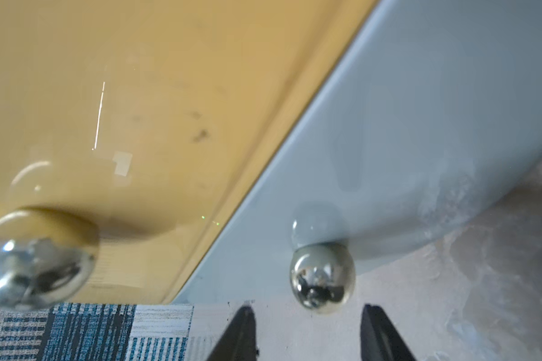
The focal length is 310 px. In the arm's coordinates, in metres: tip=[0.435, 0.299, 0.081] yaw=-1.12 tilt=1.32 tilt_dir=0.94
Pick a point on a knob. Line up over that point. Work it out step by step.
Knob: pixel (34, 260)
Spot straight below the gripper: (310, 325)
Offset right in the image: about 0.007 m, ignoring height (the point only appears left of the landing spot because of the viewpoint)
Offset up in the image: about 0.008 m
Image right, in the arm's axes = (cos(yaw), sin(yaw)) = (cos(-1.12), sin(-1.12)) = (0.436, -0.900)
Image up, in the arm's axes = (-sin(yaw), cos(yaw)) = (0.900, 0.436)
Move = offset right * image right + offset up * image up = 0.007 * (0.436, -0.900) + 0.008 * (0.900, 0.436) = (0.010, -0.003) m
Target = tip + move = (0.435, 0.299) + (0.010, -0.003) = (0.445, 0.296) m
Distance to move = sqrt(0.010^2 + (-0.003)^2) = 0.010 m
Lined up before the move (within 0.02 m)? 0.010 < 0.02, so yes
